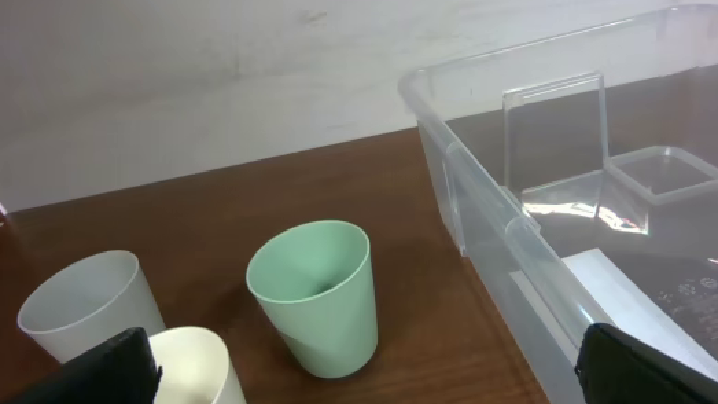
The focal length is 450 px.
gap fingertips the green cup: 230 mm
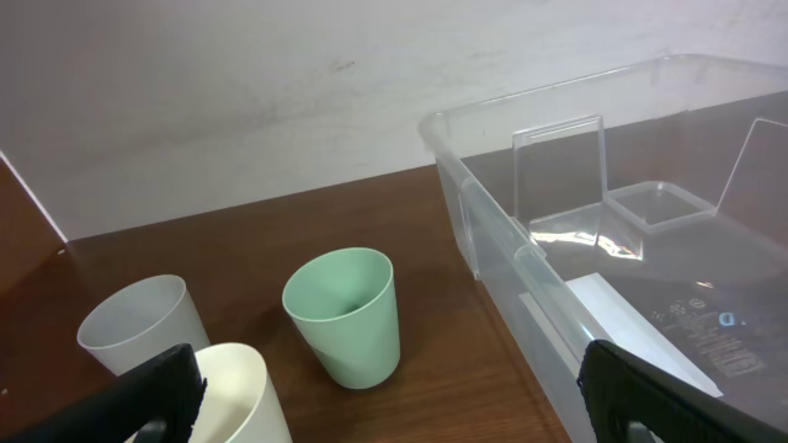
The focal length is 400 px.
gap fingertips the green cup: 230 mm
